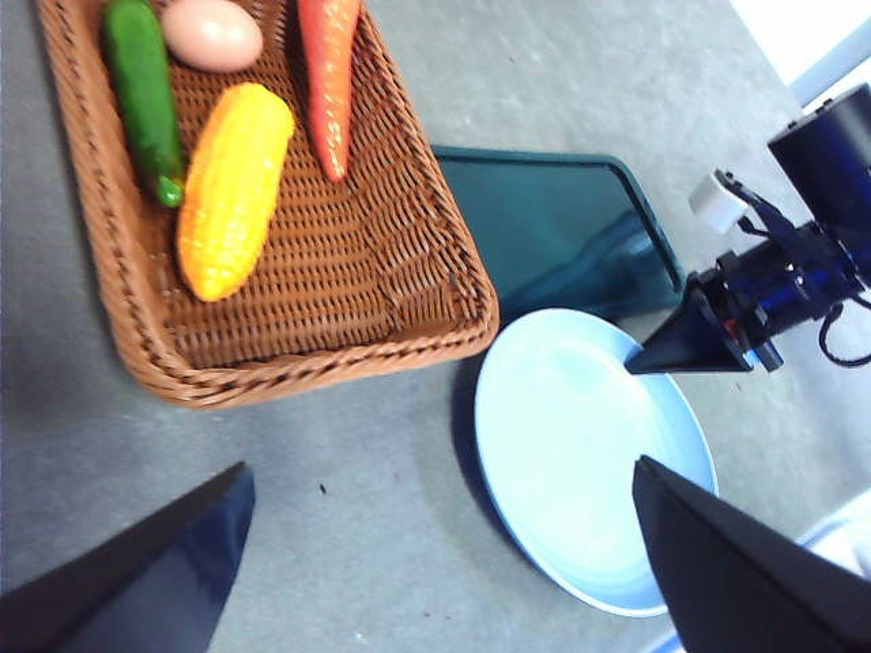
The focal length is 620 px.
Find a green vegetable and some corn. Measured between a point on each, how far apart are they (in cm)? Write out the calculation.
Green vegetable: pixel (143, 95), depth ≈ 33.7 cm
Corn: pixel (234, 188), depth ≈ 31.3 cm
Offset across the image ≈ 7.9 cm
Depth offset = 33.7 - 31.3 = 2.4 cm
Total distance = sqrt(offset across the image^2 + depth offset^2) = sqrt(7.9^2 + 2.4^2) = 8.3 cm
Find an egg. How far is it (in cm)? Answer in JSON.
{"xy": [212, 33], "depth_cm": 37.4}
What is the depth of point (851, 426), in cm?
61.8
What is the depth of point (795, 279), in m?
0.38
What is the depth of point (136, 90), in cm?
33.6
